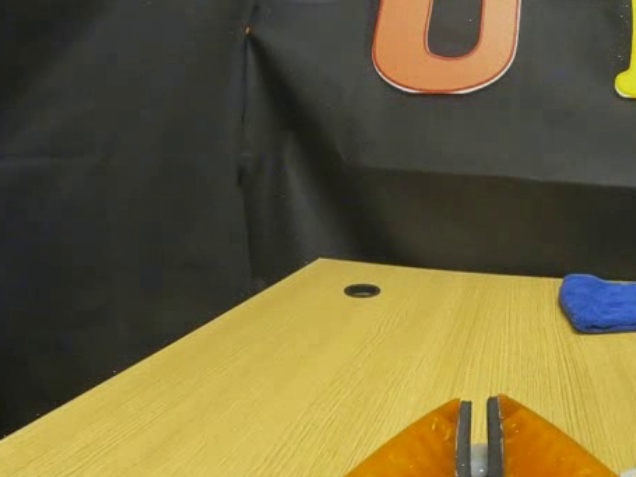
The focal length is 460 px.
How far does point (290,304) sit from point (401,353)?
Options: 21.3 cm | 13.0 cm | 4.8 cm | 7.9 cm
21.3 cm
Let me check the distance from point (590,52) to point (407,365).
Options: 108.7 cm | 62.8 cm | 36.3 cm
62.8 cm
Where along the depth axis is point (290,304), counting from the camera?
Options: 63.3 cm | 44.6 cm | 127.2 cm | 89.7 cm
63.3 cm
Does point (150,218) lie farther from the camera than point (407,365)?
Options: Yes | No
Yes
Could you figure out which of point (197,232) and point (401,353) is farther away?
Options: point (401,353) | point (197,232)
point (197,232)
